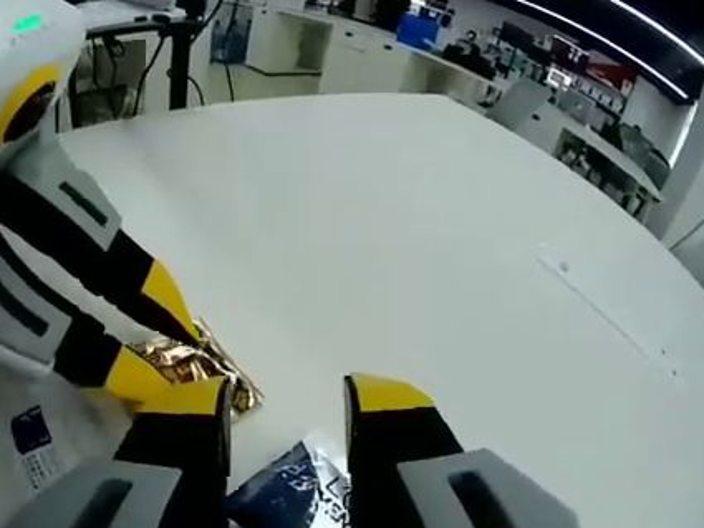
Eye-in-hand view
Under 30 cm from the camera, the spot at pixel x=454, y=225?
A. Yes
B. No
B
